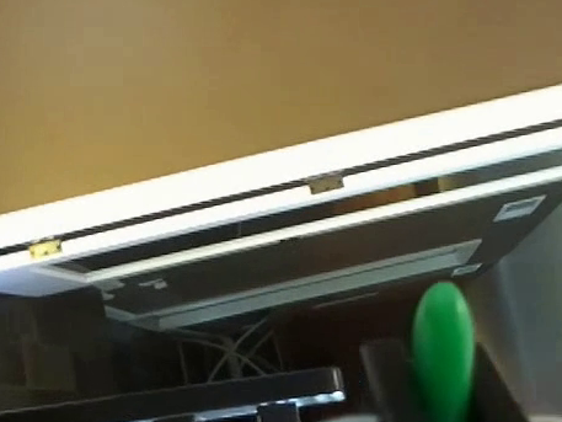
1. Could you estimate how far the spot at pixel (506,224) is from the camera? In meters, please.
approximately 4.49m
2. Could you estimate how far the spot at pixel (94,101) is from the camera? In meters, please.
approximately 2.48m
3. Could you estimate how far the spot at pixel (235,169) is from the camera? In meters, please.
approximately 2.42m
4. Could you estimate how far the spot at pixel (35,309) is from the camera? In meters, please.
approximately 3.41m
